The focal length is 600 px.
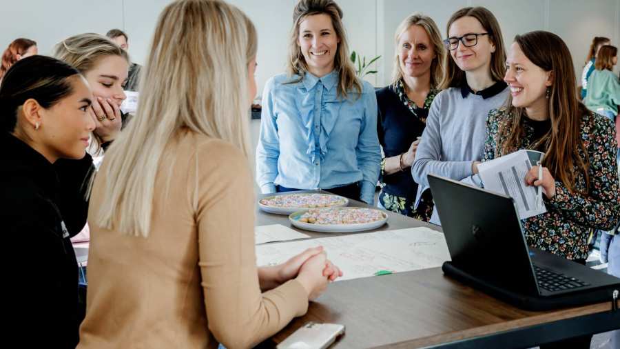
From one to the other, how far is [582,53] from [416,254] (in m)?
8.08

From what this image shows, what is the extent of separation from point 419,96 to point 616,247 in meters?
1.03

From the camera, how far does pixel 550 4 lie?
812cm

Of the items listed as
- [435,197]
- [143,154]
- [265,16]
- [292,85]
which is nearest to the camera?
[143,154]

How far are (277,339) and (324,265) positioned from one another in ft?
0.80

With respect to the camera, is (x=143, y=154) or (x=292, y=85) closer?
(x=143, y=154)

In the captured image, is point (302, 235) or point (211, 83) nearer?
point (211, 83)

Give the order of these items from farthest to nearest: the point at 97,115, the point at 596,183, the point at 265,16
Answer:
the point at 265,16 → the point at 97,115 → the point at 596,183

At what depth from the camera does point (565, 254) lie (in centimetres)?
186

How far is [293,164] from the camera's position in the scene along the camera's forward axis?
2.65 metres

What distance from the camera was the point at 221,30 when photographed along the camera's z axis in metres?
1.12

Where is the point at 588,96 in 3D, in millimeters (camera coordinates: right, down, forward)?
(3423, -961, 7359)

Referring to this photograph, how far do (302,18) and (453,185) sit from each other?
154 centimetres

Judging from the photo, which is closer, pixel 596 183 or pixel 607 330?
pixel 607 330

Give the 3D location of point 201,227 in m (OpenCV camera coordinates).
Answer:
(-0.19, 0.09, 1.03)

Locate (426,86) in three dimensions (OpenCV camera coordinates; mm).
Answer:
(530, -401, 2736)

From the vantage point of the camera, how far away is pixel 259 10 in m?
6.39

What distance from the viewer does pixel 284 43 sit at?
21.4ft

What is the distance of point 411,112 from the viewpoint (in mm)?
2684

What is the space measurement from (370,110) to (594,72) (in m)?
5.82

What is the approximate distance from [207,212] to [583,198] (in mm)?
1271

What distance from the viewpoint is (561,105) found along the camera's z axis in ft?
6.22

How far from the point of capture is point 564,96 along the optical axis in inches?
74.5
